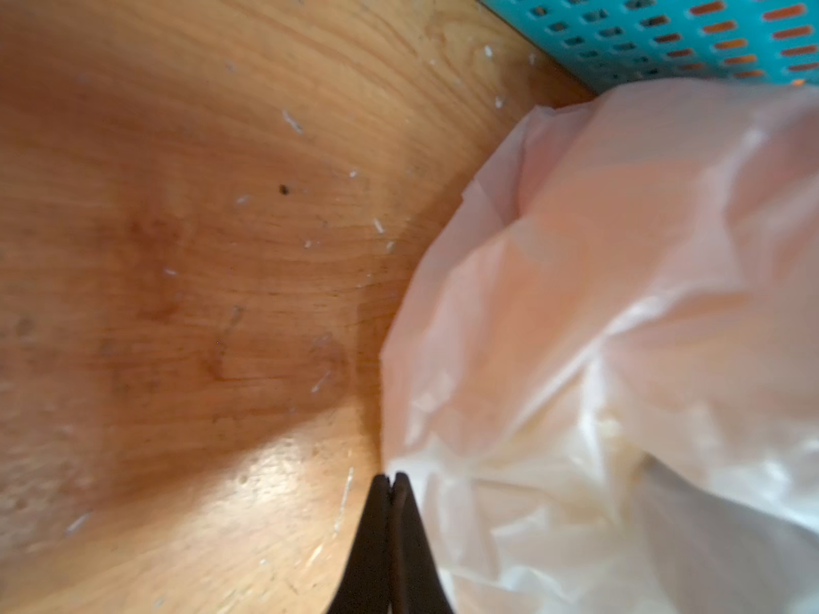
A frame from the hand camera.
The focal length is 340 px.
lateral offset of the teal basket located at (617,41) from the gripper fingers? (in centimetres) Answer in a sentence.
Measured left/right from the fingertips, the teal basket located at (617,41) sits 8.4 centimetres right.
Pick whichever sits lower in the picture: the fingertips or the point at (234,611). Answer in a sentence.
The point at (234,611) is lower in the picture.
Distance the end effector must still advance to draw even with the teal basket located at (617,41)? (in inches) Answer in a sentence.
Projected onto the approach axis, the distance from the fingertips to the teal basket located at (617,41) comes to 3.4 inches.
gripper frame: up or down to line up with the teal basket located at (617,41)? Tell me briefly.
Move the gripper up.
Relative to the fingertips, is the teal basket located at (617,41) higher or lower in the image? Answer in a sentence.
The teal basket located at (617,41) is higher in the image.
